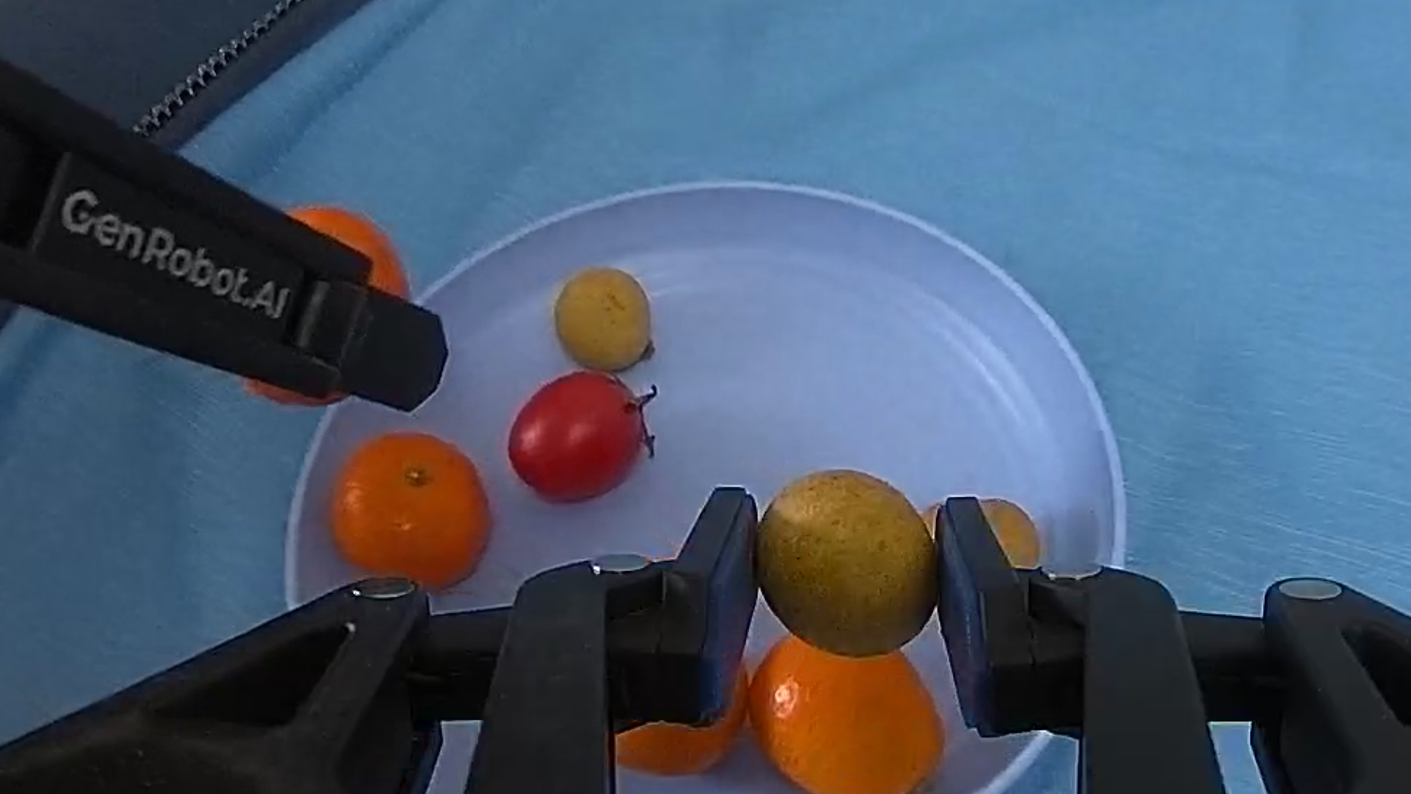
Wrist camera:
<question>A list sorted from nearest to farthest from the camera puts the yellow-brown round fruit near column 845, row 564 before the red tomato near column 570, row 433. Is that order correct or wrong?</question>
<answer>correct</answer>
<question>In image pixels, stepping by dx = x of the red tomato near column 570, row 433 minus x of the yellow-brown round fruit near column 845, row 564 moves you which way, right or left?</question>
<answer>left</answer>
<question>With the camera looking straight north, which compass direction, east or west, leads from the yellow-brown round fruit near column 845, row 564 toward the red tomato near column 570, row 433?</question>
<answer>west</answer>
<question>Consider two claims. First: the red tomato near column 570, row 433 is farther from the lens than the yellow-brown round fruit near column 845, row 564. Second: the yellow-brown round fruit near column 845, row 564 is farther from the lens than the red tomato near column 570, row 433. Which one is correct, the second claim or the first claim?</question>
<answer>the first claim</answer>
